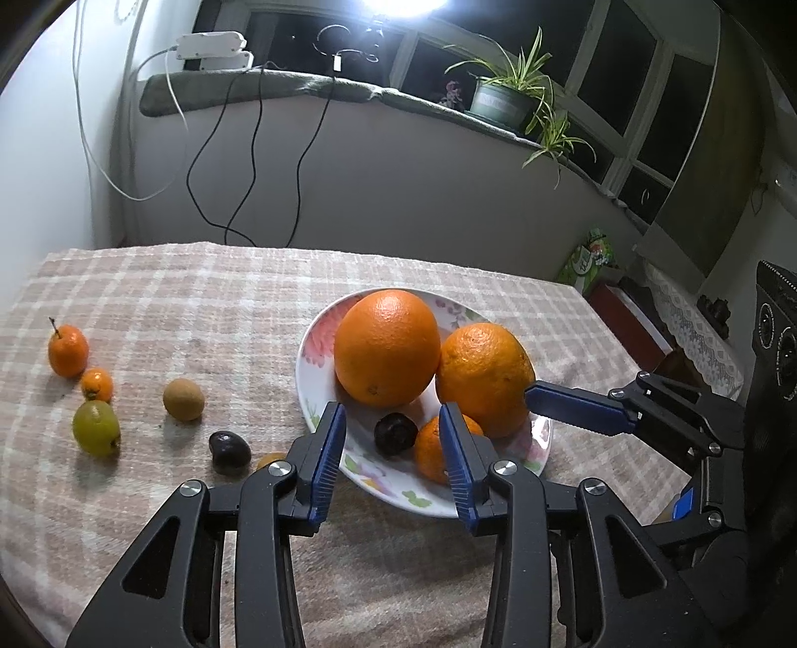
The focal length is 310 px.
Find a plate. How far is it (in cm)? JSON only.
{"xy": [394, 480], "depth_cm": 14.3}
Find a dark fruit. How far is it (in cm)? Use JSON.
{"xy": [394, 432], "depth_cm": 16.0}
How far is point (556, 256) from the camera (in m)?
0.82
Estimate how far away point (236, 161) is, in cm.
41.0
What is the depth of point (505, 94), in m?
0.49
